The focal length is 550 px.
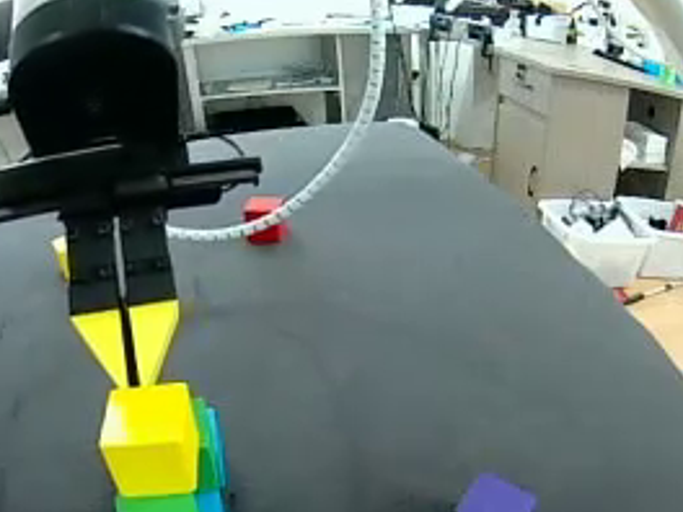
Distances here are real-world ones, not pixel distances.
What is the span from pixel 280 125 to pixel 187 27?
0.70 meters

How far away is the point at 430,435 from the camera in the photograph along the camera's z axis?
292mm

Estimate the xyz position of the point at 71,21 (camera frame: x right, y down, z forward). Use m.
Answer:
(-0.093, -0.095, 0.176)

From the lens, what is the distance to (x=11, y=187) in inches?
7.63

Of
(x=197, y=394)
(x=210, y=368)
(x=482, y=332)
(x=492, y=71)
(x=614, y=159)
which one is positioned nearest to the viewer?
(x=197, y=394)

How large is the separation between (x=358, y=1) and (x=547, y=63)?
1372 millimetres

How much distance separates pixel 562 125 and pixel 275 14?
163.2cm

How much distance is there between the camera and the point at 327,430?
29.2cm

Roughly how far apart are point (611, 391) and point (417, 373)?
0.14m

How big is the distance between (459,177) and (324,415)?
416mm

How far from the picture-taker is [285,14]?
2782 mm

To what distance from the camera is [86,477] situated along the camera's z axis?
0.831 feet

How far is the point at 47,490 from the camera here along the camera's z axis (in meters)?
0.24

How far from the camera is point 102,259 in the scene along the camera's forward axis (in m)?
0.21

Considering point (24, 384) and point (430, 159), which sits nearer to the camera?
point (24, 384)

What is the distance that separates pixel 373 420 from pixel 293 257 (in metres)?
0.19

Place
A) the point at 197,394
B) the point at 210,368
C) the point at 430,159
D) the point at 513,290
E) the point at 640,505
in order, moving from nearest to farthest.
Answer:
the point at 640,505, the point at 197,394, the point at 210,368, the point at 513,290, the point at 430,159

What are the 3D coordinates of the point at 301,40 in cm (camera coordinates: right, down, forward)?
(-15.5, -118.0, 279.9)

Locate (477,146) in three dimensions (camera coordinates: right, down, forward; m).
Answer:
(0.659, -0.546, 2.545)

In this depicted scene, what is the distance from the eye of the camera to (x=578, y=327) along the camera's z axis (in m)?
0.39

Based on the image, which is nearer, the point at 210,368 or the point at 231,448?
the point at 231,448

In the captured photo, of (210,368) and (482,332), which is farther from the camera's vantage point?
(482,332)

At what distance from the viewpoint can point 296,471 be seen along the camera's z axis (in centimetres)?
26.6
